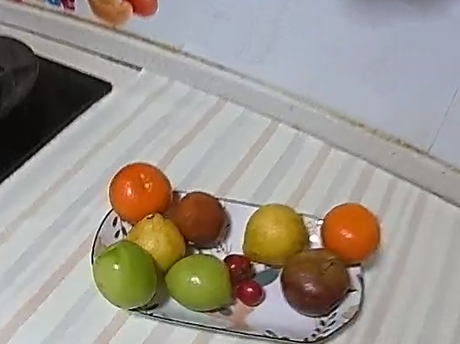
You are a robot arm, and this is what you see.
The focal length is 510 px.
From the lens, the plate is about 48.5 cm away.
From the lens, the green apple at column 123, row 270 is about 43.5 cm away.
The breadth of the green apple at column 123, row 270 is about 5.3 cm.
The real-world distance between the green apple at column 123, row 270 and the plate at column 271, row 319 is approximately 15.7 cm.
